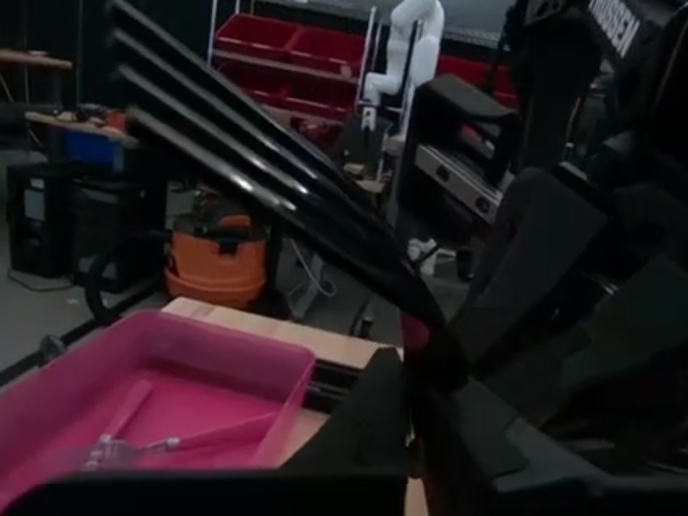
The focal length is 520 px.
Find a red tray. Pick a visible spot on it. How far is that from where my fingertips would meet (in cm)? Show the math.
Where the fingertips would meet: pixel (421, 380), depth ≈ 11.0 cm
Red tray: pixel (253, 36), depth ≈ 358.8 cm
Ahead = object depth − fingertip depth = 358.8 − 11.0 = 347.8 cm
Right of the fingertips ≈ -84.2 cm
Down from the fingertips ≈ -177.7 cm
Total distance = √(ahead² + right² + down²) = √(347.8² + (-84.2)² + (-177.7)²) = 399.5 cm
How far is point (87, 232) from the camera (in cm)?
245.8
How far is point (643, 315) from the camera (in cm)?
12.2
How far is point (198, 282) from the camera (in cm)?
232.9
